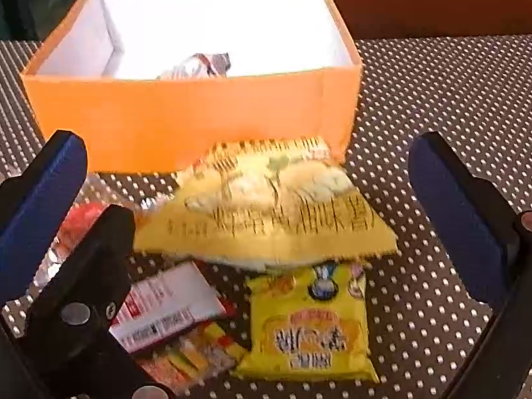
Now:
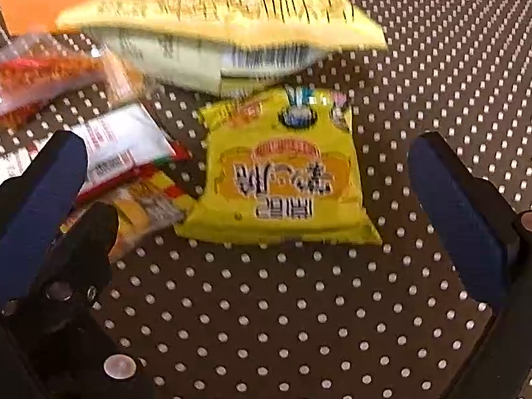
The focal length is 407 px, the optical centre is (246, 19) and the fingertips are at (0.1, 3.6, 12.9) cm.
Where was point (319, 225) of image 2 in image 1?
[335, 372]
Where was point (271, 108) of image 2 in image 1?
[302, 281]
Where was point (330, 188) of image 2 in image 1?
[345, 346]
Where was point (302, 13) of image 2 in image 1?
[332, 224]
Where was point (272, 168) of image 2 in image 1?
[302, 332]
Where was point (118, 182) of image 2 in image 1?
[180, 333]
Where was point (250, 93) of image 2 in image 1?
[287, 271]
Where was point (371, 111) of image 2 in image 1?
[382, 267]
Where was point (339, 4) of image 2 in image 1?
[362, 212]
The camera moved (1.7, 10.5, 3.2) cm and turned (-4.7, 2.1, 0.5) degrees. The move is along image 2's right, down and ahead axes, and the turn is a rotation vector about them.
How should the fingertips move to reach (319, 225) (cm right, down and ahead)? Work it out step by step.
Same point in image 1: (335, 372)
Lens distortion: too large to triangulate
Estimated depth ≈ 15.3 cm
Right of the camera ≈ 3.1 cm
Down from the camera ≈ 8.6 cm
Offset = (right, down, depth) - fingertips = (3.1, 8.6, 15.3) - (0.1, 3.6, 12.9) = (3.0, 5.0, 2.4) cm
Between the fingers? no
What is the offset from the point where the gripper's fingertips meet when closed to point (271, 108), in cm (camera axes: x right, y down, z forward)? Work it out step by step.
Same point in image 1: (302, 281)
Lens distortion: too large to triangulate
Estimated depth ≈ 20.3 cm
Right of the camera = (x - centre x) * depth / focal length = (271 - 246) * 20.3 / 407 = 1.2 cm
Down from the camera = (y - centre y) * depth / focal length = (108 - 19) * 20.3 / 407 = 4.4 cm
Offset = (right, down, depth) - fingertips = (1.2, 4.4, 20.3) - (0.1, 3.6, 12.9) = (1.1, 0.8, 7.4) cm
Between the fingers? no
